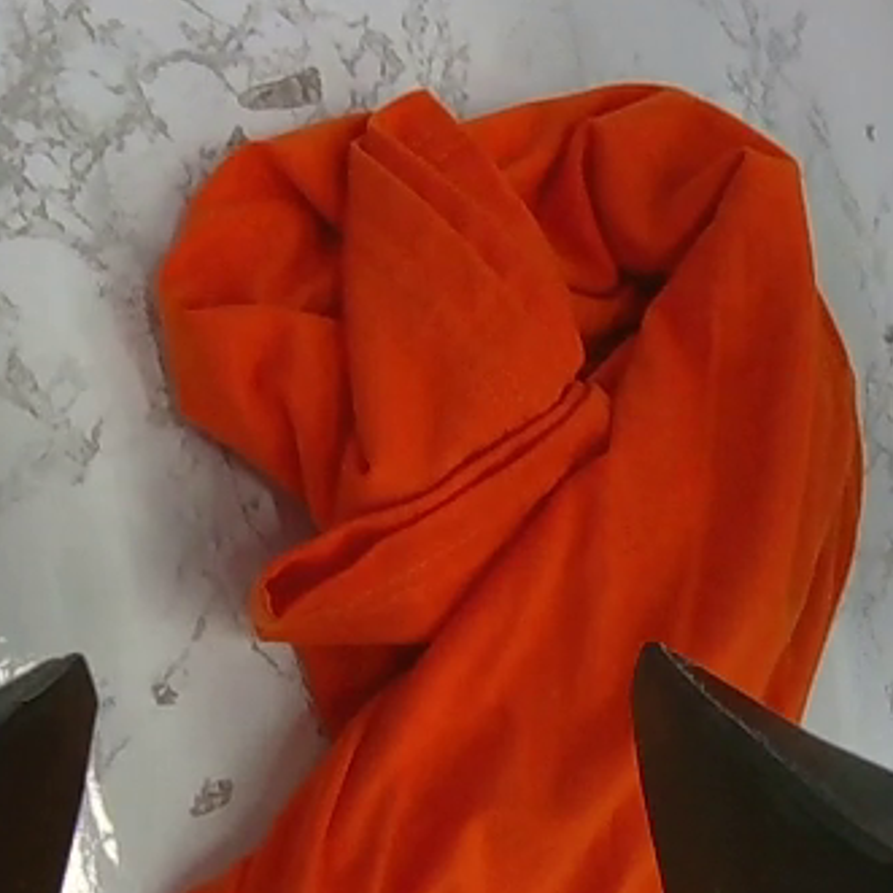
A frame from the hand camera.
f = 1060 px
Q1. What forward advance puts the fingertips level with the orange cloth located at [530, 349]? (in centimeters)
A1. 9.6 cm

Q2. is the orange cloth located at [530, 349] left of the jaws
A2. no

